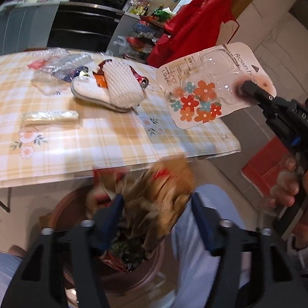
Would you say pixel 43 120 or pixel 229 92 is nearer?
pixel 229 92

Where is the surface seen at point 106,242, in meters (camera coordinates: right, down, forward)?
(-0.027, 0.050, 0.068)

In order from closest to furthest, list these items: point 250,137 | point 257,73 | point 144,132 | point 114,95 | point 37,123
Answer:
point 257,73 → point 37,123 → point 114,95 → point 144,132 → point 250,137

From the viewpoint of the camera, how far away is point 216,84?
174 millimetres

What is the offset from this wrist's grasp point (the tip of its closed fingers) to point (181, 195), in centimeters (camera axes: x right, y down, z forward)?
(2.1, -0.4, -1.3)

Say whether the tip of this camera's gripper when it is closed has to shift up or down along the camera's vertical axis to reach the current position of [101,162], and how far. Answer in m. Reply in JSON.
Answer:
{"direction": "up", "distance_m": 0.024}

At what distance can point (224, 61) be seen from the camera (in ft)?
0.532

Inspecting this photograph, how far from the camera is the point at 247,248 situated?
5.9 cm

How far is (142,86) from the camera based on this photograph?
16.36 inches

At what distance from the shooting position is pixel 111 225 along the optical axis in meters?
0.082

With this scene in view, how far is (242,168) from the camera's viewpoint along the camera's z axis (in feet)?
3.737

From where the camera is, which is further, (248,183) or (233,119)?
(248,183)

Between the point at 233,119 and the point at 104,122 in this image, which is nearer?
the point at 104,122

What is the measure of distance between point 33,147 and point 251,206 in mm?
1707

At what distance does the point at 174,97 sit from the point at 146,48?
1.492 m

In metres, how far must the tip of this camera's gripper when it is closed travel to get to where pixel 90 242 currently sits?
0.077

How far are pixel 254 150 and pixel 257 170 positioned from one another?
0.197 metres

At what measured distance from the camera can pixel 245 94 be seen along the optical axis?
157mm

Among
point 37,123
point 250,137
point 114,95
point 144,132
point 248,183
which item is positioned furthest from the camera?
point 248,183

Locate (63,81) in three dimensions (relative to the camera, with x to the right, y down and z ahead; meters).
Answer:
(-0.246, -0.197, 0.301)

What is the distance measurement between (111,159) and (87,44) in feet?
6.963

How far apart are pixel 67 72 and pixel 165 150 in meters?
0.324

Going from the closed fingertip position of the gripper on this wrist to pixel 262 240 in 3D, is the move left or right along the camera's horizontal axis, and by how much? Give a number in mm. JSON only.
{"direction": "right", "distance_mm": 59}

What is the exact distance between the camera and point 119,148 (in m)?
0.264

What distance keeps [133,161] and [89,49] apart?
2141 mm

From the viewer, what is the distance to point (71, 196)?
26.9 centimetres

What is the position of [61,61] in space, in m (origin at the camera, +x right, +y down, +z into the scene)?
(-0.259, -0.263, 0.285)
